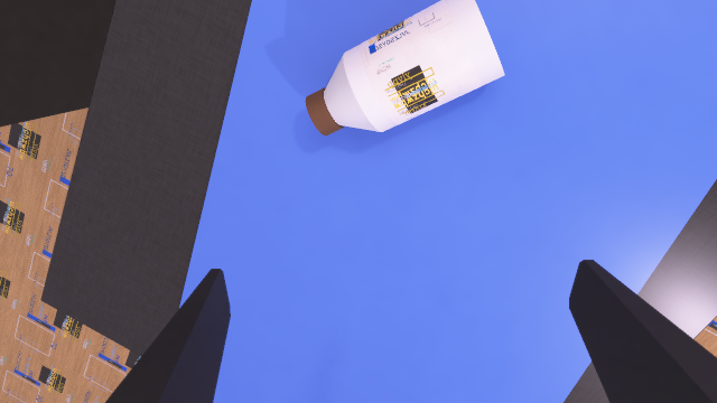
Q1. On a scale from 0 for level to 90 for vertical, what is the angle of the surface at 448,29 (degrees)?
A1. 23

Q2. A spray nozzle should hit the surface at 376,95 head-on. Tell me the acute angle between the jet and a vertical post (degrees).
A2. 8

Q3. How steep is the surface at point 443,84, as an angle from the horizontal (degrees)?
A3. 34

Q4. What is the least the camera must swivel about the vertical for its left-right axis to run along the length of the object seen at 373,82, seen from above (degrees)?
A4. 27

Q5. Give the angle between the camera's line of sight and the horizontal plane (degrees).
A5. 67

